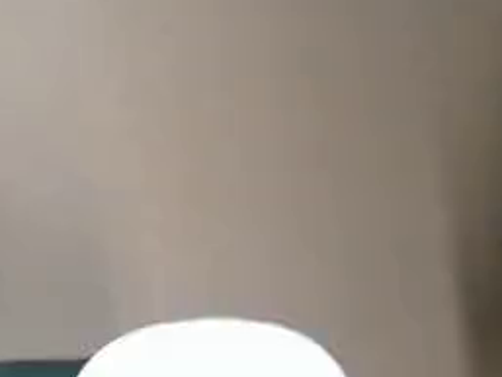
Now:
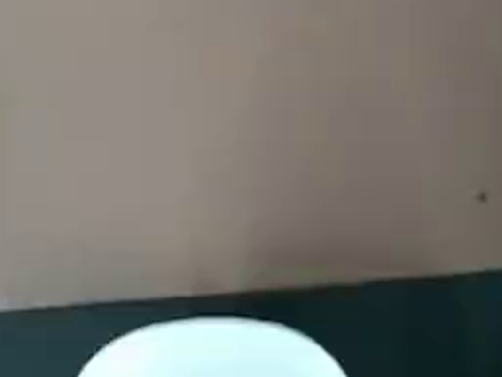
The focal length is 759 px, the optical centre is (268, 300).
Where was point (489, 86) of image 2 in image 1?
[192, 230]
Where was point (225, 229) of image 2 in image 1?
[41, 306]
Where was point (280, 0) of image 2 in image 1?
[76, 174]
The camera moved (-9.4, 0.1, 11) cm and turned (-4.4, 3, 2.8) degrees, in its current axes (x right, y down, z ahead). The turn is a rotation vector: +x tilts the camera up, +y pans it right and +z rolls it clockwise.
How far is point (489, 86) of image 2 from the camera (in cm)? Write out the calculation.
Same point in image 1: (192, 230)
Lens distortion: small
Without the rotation = (192, 230) rotated by (4.4, -3, -2.8) degrees = (146, 175)
Disparity in x = 146 − 489 = -343 px
Pixels from centre = 146 − 268 = -122 px
Depth = (focal length × move right − pixels from centre × move ahead) ÷ disparity = (759 × (-9.4) − (-122) × 11) ÷ (-343) = (-7134.6 − (-1342)) ÷ (-343) = -5792.6 ÷ (-343) = 16.9 cm
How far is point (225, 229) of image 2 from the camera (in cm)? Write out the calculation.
Same point in image 1: (41, 306)
Lens distortion: small
Without the rotation = (41, 306) rotated by (4.4, -3, -2.8) degrees = (-4, 260)
Disparity in x = -4 − 225 = -229 px
Pixels from centre = -4 − 268 = -272 px
Depth = (focal length × move right − pixels from centre × move ahead) ÷ disparity = (759 × (-9.4) − (-272) × 11) ÷ (-229) = (-7134.6 − (-2992)) ÷ (-229) = -4142.6 ÷ (-229) = 18.1 cm
